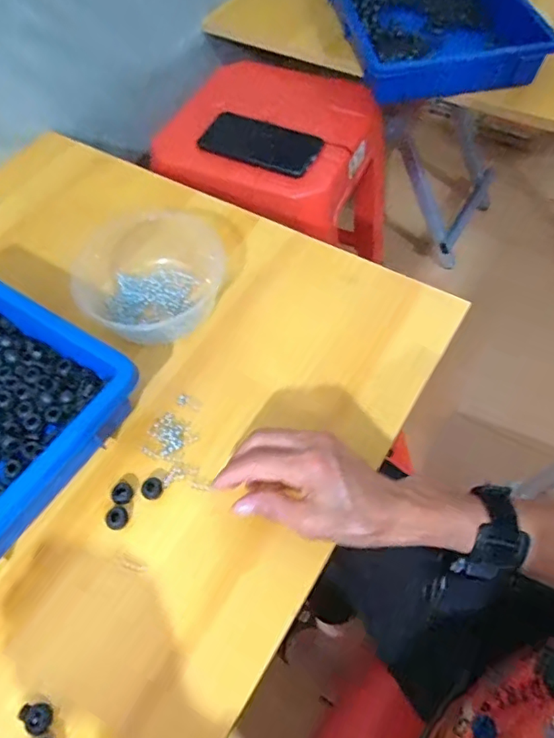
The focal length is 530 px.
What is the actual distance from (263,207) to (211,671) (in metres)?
0.496

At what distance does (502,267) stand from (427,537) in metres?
0.879

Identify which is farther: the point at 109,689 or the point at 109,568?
the point at 109,568

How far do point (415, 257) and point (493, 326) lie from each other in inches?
8.32

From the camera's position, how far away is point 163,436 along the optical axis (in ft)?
1.451

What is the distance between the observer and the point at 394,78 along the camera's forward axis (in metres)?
0.638

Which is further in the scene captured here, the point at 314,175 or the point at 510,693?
the point at 314,175

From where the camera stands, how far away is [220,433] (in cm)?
44.2

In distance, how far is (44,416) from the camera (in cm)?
44.3

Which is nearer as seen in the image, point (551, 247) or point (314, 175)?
point (314, 175)

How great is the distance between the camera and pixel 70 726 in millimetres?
339

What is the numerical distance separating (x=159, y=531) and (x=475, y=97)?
0.609 m

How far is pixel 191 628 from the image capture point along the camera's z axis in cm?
37.2

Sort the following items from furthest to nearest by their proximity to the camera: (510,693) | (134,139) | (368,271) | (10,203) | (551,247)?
(551,247) > (134,139) > (10,203) > (368,271) > (510,693)

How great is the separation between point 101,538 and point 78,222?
0.355 metres

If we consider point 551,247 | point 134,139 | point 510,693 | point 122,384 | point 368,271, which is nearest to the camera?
point 510,693

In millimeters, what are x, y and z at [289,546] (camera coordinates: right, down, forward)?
(9, 133, 391)

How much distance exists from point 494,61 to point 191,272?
0.413 meters

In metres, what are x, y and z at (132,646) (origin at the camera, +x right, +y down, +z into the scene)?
(-0.100, 0.193, 0.366)

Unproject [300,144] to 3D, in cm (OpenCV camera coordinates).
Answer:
(2.8, -26.8, 62.7)

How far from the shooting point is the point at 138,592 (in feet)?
1.255

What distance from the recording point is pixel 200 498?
413 millimetres

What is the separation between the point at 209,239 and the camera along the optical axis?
0.488m
